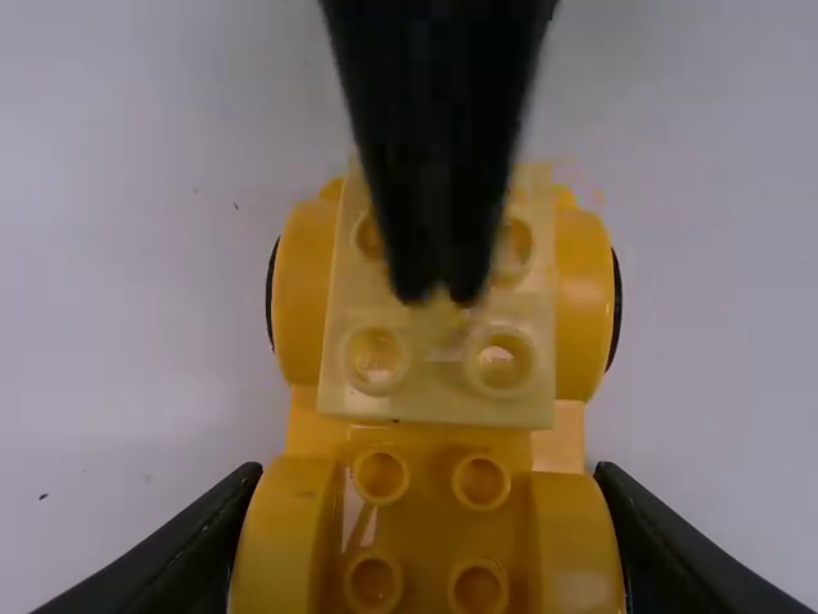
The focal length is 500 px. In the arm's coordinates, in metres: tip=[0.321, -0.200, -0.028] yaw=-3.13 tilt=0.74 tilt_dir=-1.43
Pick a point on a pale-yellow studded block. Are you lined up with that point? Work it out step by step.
Pale-yellow studded block: pixel (436, 361)
Spot straight below the gripper: (422, 493)
Gap right in the image ≈ 0.006 m
Gap up in the image ≈ 0.020 m
Image right, in the arm's axes = (cos(yaw), sin(yaw)) = (cos(-3.13), sin(-3.13)) = (-1.000, -0.012)
Image up, in the arm's axes = (-sin(yaw), cos(yaw)) = (0.012, -1.000)
Move = gap right × image right + gap up × image up = 0.006 × (-1.000, -0.012) + 0.020 × (0.012, -1.000) = (-0.006, -0.020) m
Goal = tip + move = (0.321, -0.200) + (-0.006, -0.020) = (0.315, -0.220) m
Distance to move = √((-0.006)² + (-0.020)²) = 0.021 m
Lined up (within 0.02 m)? 0.021 ≥ 0.02, so no
